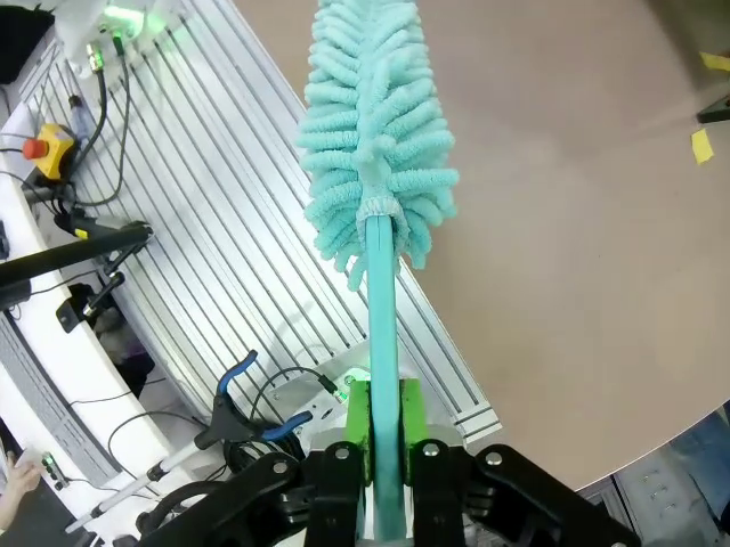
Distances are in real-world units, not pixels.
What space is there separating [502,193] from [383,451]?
31.7cm

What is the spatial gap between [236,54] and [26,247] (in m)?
0.488

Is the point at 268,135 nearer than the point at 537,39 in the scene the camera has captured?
No

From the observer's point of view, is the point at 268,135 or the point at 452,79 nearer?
the point at 452,79

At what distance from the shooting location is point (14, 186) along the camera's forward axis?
1.719ft

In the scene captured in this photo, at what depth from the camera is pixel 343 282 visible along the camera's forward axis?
570 mm

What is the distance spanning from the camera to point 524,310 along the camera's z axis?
1.320ft

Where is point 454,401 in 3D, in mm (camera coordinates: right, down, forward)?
(138, 178, 590)

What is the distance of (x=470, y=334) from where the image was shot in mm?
420

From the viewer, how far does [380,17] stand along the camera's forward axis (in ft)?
0.556

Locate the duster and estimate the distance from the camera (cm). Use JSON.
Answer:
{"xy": [372, 137], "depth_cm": 14.2}

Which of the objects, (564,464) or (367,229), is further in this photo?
(564,464)

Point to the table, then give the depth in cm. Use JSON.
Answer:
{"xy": [572, 228], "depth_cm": 37.1}

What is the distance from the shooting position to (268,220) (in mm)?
568

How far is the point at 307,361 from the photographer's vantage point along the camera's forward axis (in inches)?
24.33

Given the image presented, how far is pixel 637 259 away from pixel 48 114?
0.977 metres

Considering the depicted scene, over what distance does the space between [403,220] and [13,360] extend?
2.918 feet

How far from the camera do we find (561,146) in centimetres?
35.2

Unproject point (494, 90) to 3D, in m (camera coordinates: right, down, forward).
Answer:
(0.126, -0.184, 0.350)
